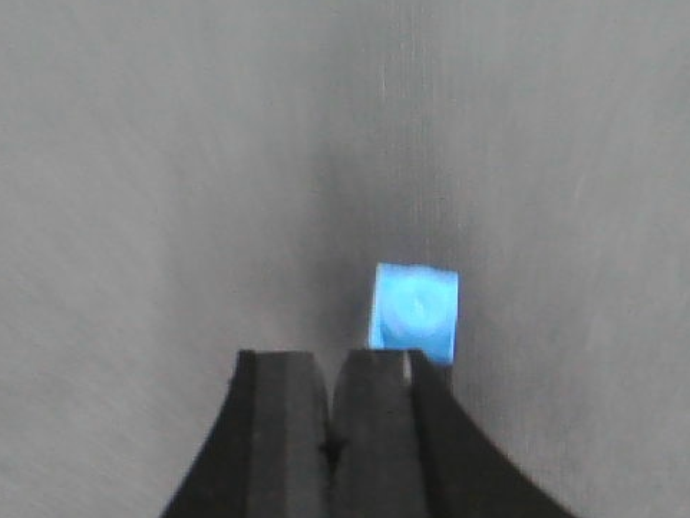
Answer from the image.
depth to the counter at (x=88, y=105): 323 millimeters
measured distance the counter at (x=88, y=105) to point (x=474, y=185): 181 millimeters
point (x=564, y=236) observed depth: 314 millimeters
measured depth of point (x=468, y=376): 304 millimeters
